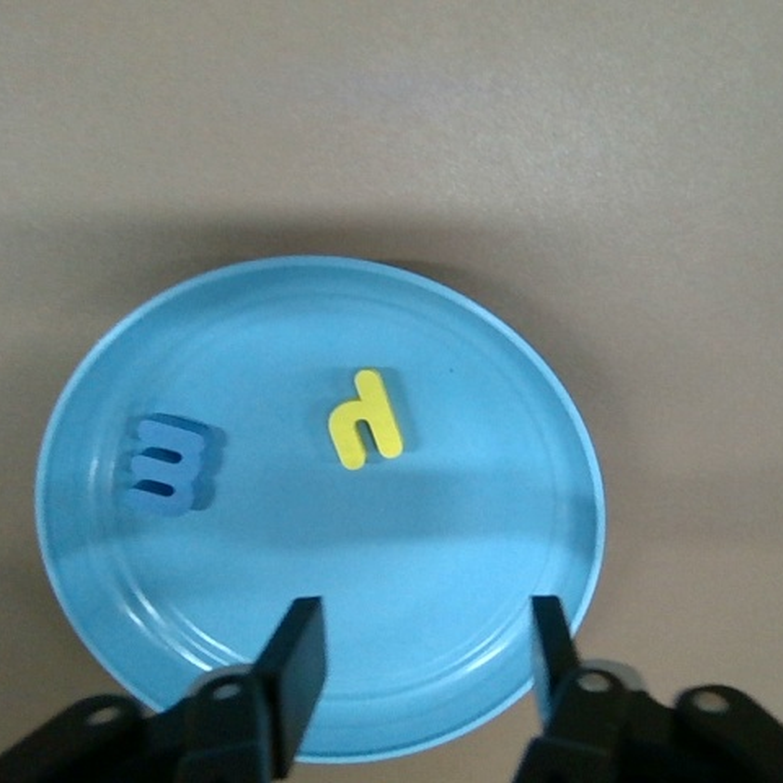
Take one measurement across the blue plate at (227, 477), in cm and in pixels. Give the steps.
Physical span ~ 19.3 cm
Edge pixels: (55, 411), (590, 597)
Span in the image = sqrt((590 - 55)**2 + (597 - 411)**2) = 566 px
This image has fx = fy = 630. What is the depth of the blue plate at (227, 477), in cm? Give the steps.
Distance from the camera = focal length * physical span / span in the image = 630 * 19.3 / 566 = 21.5 cm
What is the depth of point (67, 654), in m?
0.26
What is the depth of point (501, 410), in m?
0.23
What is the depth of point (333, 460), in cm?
23.7
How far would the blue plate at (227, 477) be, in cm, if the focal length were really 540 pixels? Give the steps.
Distance from the camera = focal length * physical span / span in the image = 540 * 19.3 / 566 = 18.4 cm
